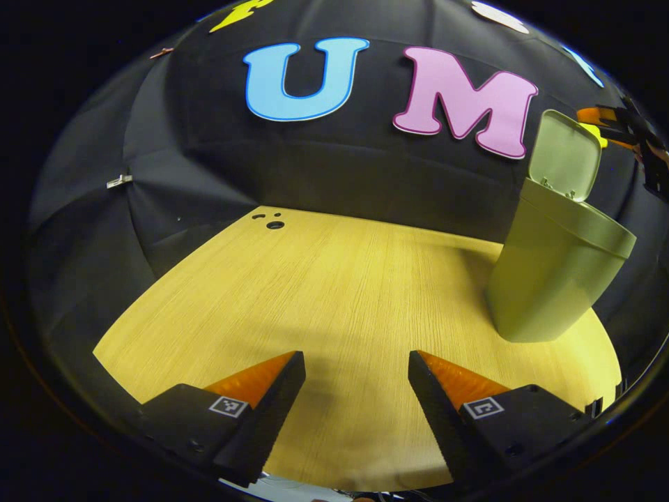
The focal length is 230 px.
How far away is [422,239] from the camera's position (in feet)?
2.06

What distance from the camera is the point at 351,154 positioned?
534 mm

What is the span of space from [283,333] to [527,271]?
410 millimetres

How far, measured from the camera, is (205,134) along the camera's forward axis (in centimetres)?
53.0

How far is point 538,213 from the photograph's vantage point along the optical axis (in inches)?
9.22

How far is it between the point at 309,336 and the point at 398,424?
20.0 cm

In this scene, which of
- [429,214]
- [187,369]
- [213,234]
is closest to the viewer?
[187,369]

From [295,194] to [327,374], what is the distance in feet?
1.89

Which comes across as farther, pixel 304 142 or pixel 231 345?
pixel 304 142

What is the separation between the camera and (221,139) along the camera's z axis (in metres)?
0.54

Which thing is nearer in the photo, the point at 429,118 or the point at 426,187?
the point at 429,118

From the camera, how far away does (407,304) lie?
0.39 metres

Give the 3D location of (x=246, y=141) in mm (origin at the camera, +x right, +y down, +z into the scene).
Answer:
(-266, -365, 548)

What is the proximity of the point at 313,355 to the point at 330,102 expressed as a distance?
23.83 inches

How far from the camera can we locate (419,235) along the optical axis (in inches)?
25.77

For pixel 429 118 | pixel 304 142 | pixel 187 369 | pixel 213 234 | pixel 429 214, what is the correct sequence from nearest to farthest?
pixel 187 369 < pixel 429 118 < pixel 304 142 < pixel 429 214 < pixel 213 234

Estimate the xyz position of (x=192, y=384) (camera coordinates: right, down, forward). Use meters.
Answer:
(-0.208, 0.208, 0.213)

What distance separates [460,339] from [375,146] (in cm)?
52.5

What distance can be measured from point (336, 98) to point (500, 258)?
0.56 metres

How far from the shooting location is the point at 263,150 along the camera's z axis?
1.871 ft

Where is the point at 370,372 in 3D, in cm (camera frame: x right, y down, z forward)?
(4.7, 19.2, 26.6)

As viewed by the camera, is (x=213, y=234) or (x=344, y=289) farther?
(x=213, y=234)

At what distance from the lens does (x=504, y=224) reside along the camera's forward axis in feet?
1.69
